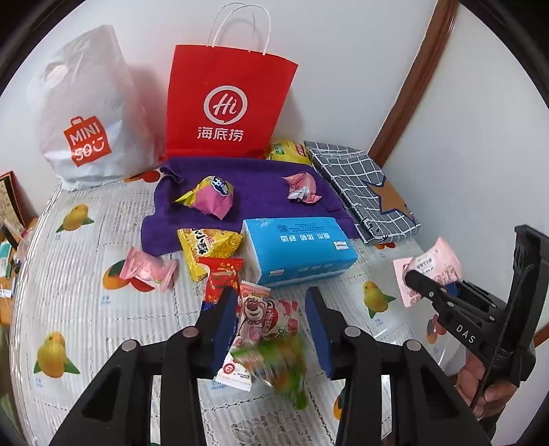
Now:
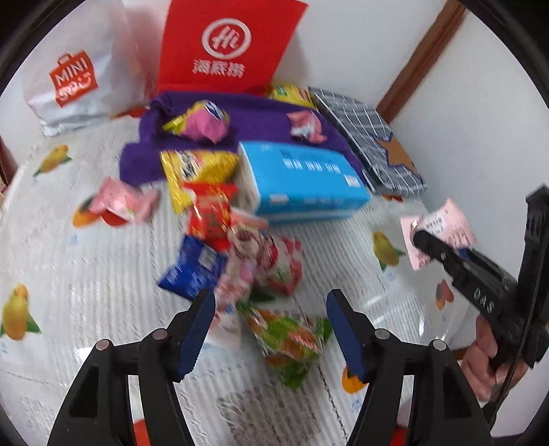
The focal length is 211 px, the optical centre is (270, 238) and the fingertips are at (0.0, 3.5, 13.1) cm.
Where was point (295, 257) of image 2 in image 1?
[292, 316]
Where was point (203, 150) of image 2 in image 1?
[213, 229]
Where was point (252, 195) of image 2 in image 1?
[255, 268]
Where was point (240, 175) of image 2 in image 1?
[244, 249]
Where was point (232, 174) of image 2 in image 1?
[238, 247]
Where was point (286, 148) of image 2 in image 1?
[283, 222]
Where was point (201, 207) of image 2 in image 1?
[215, 279]
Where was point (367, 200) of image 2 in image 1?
[356, 258]
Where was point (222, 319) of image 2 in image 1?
[236, 368]
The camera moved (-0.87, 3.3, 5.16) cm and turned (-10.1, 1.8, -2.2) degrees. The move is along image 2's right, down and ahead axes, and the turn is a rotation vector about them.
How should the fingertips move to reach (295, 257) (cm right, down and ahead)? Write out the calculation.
Same point in image 1: (292, 316)
Lens distortion: too large to triangulate
Estimated depth ≈ 20.6 cm
Right of the camera = (x - centre x) · depth / focal length = (295 - 270) · 20.6 / 211 = 2.4 cm
Down from the camera = (y - centre y) · depth / focal length = (257 - 238) · 20.6 / 211 = 1.9 cm
From the fingertips = (right, down, depth) - fingertips = (2.4, 1.9, 20.6) - (0.0, 3.5, 13.1) = (2.4, -1.6, 7.5) cm
Between the fingers? no
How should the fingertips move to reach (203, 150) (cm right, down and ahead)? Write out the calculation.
Same point in image 1: (213, 229)
Lens distortion: too large to triangulate
Estimated depth ≈ 20.5 cm
Right of the camera ≈ -7.3 cm
Down from the camera ≈ -9.4 cm
From the fingertips = (right, down, depth) - fingertips = (-7.3, -9.4, 20.5) - (0.0, 3.5, 13.1) = (-7.3, -12.9, 7.4) cm
Between the fingers? no
